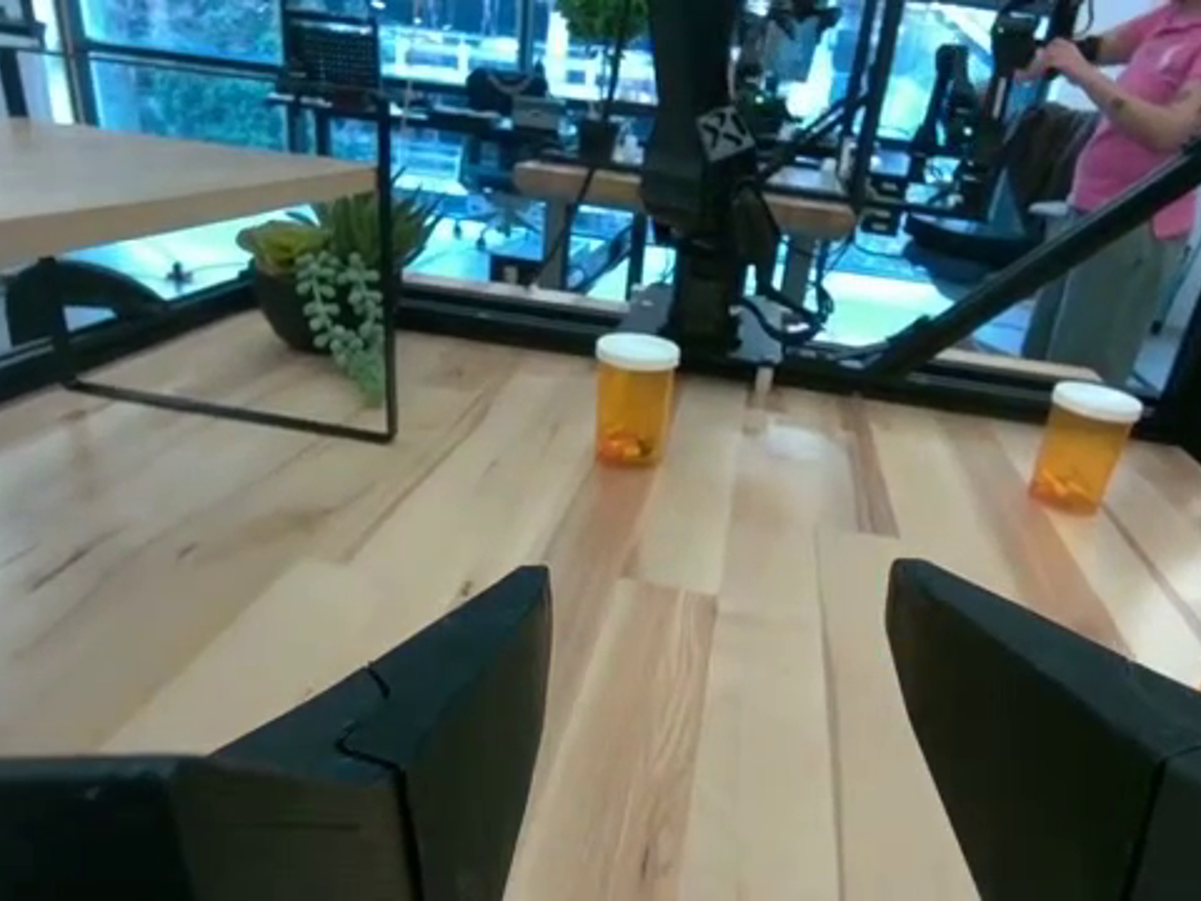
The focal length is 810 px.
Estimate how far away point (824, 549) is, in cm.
39.6
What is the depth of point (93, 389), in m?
0.468
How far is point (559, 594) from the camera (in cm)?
33.8
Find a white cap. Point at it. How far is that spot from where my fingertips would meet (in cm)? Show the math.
Where the fingertips would meet: at (718, 599), depth ≈ 11.0 cm
White cap: at (631, 351), depth ≈ 43.6 cm
Forward = object depth − fingertip depth = 43.6 − 11.0 = 32.6 cm
Right of the fingertips ≈ -1.7 cm
Down from the fingertips ≈ -7.6 cm
Total distance = √(forward² + right² + down²) = √(32.6² + (-1.7)² + (-7.6)²) = 33.5 cm
